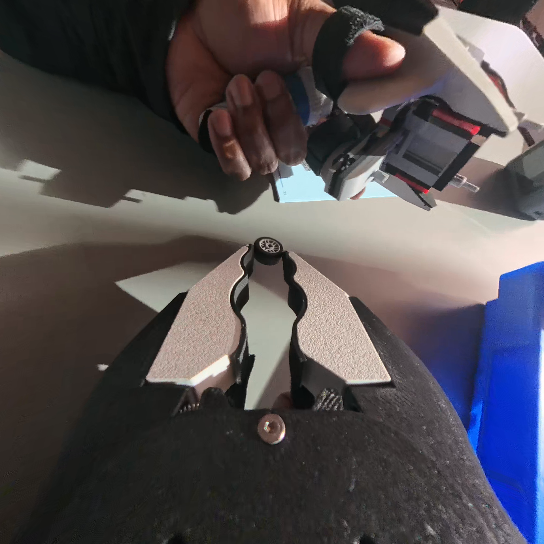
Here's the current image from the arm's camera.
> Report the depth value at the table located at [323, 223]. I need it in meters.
0.198
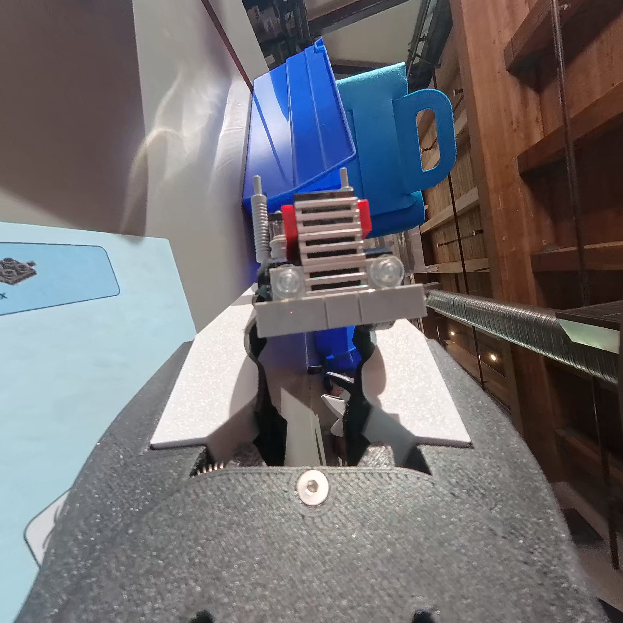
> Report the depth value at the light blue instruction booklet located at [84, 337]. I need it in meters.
0.077
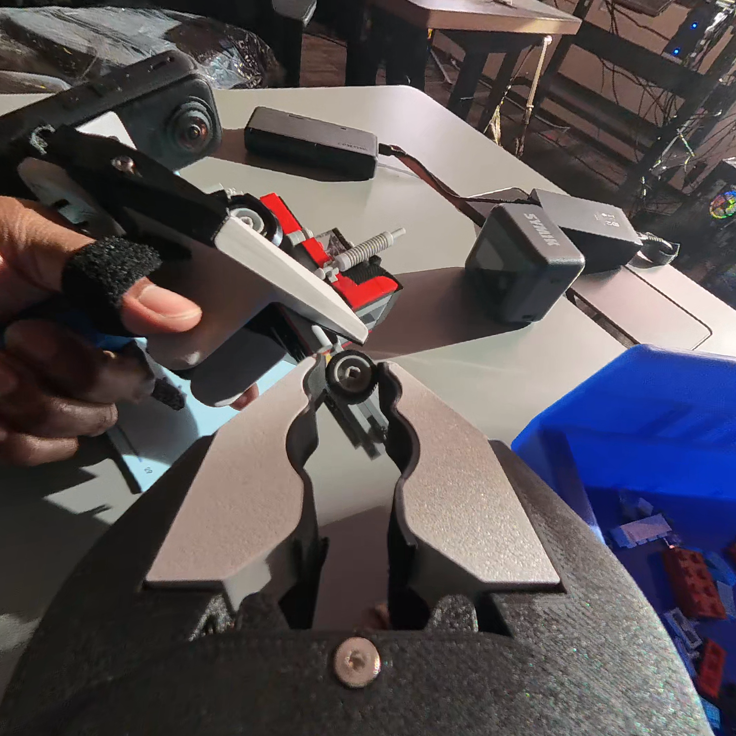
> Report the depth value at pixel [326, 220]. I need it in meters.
0.348
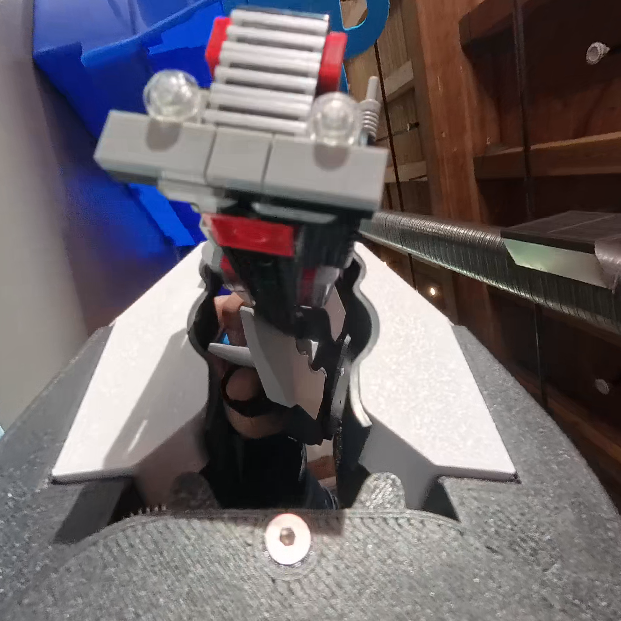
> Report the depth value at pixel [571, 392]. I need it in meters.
3.833
